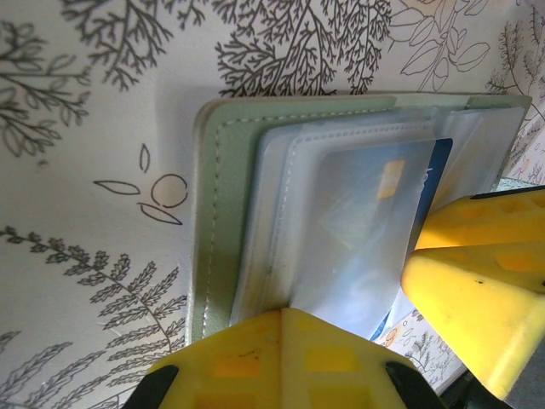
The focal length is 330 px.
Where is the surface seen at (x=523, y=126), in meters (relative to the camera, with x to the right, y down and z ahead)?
(0.129, -0.041, 0.171)

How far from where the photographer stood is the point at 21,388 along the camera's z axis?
0.208 feet

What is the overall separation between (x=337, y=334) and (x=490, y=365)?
48mm

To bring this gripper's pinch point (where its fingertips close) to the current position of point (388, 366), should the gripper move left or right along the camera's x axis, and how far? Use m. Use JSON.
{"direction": "right", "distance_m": 0.019}

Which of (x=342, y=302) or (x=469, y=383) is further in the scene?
(x=469, y=383)

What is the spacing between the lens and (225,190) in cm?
7.0

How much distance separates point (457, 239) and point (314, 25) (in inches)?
3.48

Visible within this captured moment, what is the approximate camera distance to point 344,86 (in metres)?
0.082

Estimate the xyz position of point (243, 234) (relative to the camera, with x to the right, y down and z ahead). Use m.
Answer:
(-0.007, 0.007, 0.077)

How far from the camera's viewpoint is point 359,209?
96 mm

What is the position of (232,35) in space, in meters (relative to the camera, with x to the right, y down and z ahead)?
(-0.008, -0.031, 0.060)

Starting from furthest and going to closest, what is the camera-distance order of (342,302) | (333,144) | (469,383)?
1. (469,383)
2. (342,302)
3. (333,144)

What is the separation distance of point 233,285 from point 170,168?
0.113ft

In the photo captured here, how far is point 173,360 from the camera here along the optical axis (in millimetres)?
66

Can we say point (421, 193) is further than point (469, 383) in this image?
No

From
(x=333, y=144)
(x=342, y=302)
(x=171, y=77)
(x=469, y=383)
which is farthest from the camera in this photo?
(x=469, y=383)

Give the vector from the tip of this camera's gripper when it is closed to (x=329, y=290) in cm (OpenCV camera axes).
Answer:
(1.5, -0.7, 1.0)

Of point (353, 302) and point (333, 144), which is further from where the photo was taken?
point (353, 302)

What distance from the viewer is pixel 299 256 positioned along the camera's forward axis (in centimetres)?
8.8

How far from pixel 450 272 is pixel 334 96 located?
0.061m

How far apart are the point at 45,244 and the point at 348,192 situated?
69mm

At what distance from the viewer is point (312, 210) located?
0.084 m

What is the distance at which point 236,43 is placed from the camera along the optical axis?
6.1 cm

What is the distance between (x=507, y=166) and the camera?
181mm

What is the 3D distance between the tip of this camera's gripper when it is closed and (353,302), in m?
0.034

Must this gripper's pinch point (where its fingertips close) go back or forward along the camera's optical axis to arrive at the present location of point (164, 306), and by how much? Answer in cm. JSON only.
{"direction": "back", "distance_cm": 1.7}

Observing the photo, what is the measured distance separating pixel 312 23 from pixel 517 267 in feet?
0.275
